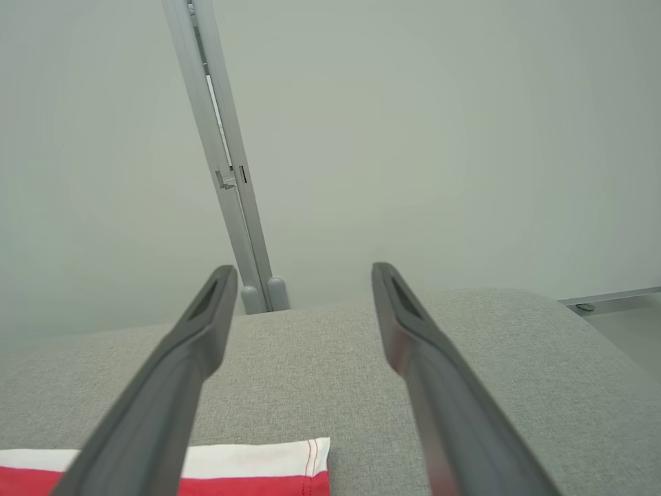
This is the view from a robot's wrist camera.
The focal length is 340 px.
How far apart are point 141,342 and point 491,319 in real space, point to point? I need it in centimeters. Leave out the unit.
41.5
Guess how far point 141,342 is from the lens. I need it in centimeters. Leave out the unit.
40.0
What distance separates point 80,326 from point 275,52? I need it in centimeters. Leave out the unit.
73.1
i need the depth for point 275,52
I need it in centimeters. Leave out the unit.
53.2
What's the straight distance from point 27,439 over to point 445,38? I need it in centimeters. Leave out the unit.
73.9
